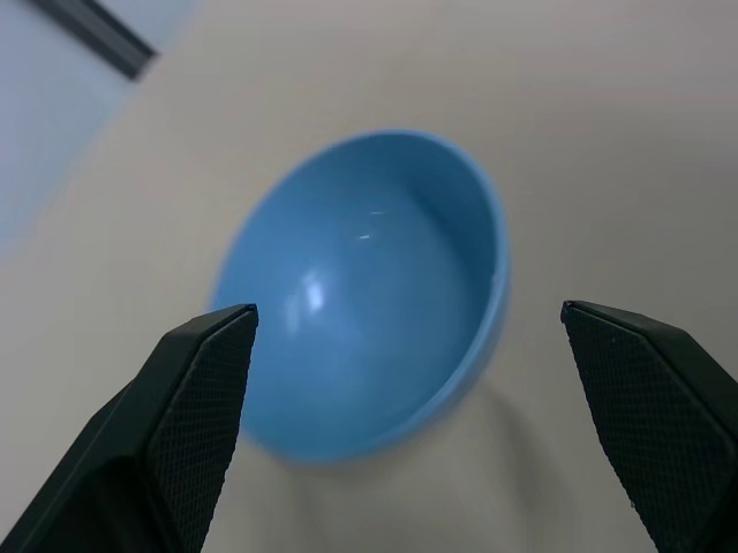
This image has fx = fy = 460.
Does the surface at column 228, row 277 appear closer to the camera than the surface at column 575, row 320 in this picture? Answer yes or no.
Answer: no
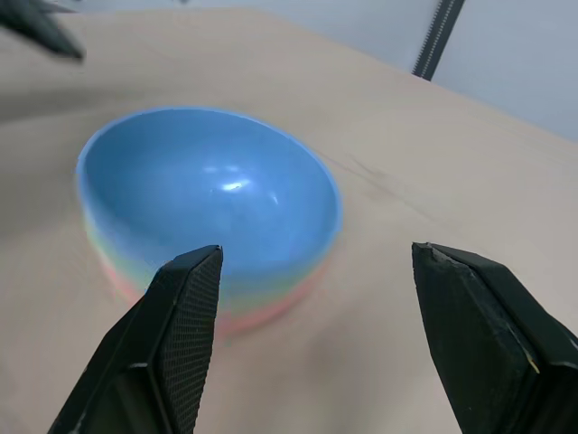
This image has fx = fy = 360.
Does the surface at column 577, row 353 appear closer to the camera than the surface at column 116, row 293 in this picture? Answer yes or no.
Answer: yes
